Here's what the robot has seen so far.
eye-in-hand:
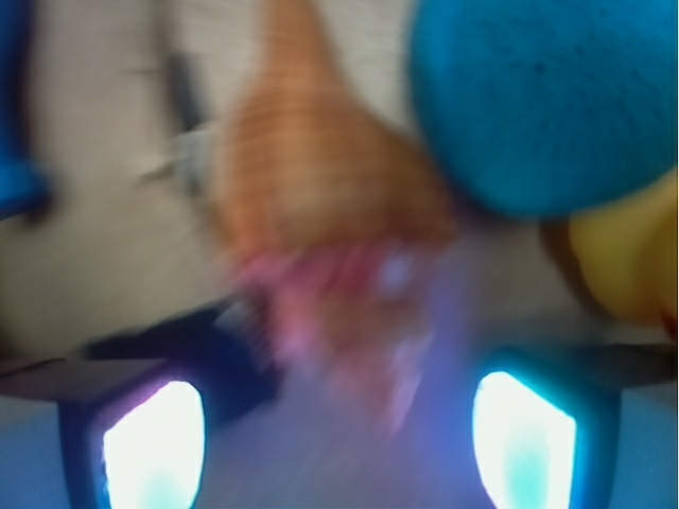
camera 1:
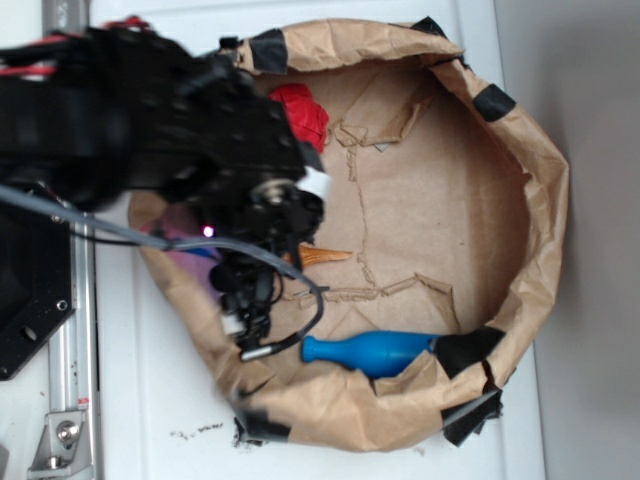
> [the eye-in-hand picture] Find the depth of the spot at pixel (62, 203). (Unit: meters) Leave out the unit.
0.080
